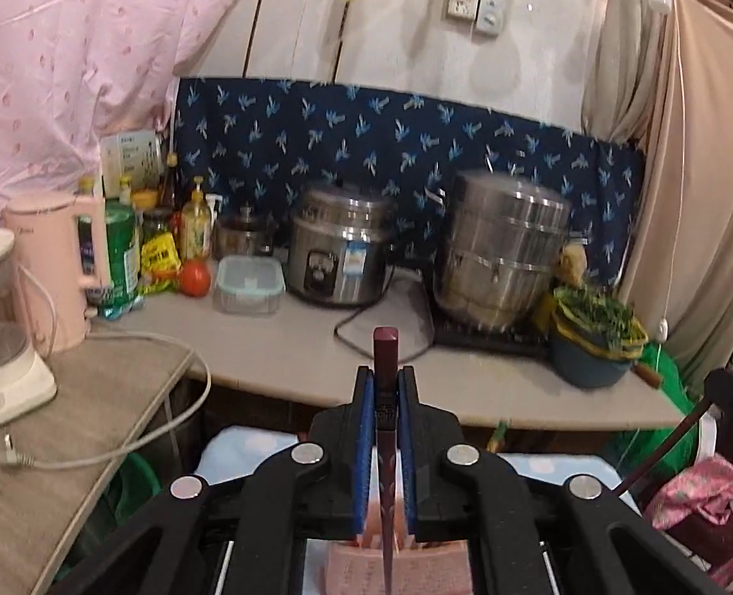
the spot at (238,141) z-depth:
106 centimetres
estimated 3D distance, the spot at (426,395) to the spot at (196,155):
96 centimetres
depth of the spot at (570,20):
93 centimetres
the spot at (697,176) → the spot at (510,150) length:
61 centimetres
